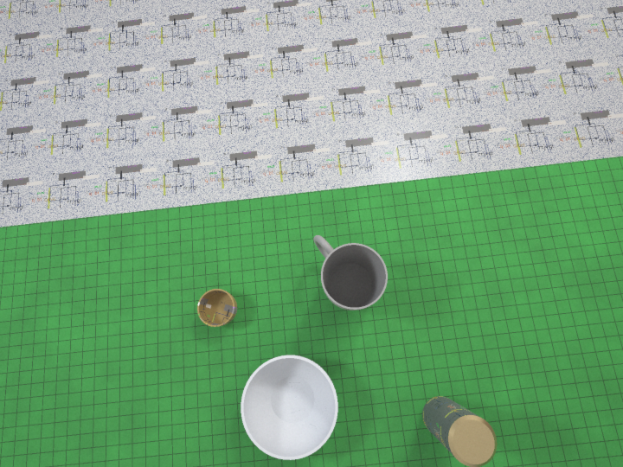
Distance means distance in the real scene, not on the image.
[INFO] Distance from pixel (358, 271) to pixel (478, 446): 27 cm
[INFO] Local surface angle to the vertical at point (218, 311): 90°
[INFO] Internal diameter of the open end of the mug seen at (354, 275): 8 cm
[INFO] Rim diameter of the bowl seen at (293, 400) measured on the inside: 12 cm
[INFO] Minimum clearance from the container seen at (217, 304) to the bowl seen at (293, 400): 8 cm
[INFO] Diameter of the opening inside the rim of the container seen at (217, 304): 5 cm
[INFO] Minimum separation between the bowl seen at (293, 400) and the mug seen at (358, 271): 8 cm
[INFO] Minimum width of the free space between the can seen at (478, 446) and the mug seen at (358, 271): 16 cm
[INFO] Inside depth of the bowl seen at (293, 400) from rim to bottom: 5 cm
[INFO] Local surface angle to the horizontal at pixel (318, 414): 39°
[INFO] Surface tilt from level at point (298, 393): 0°
